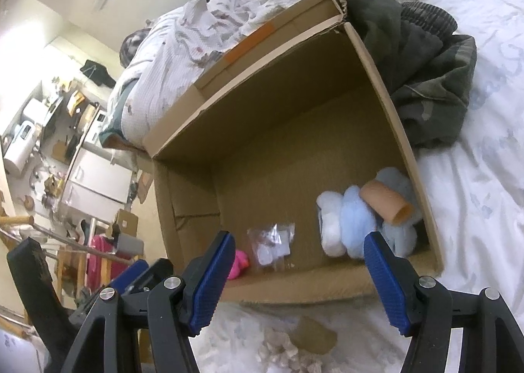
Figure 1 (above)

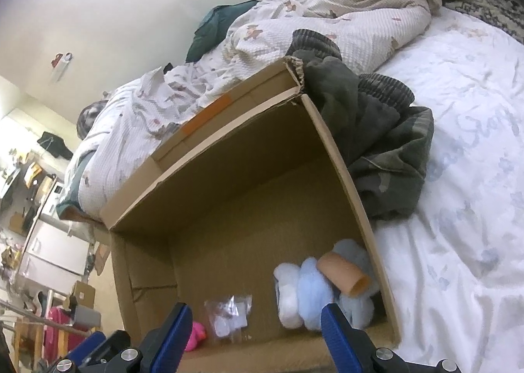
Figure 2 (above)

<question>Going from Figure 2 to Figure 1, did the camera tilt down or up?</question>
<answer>down</answer>
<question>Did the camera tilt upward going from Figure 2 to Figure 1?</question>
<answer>no</answer>
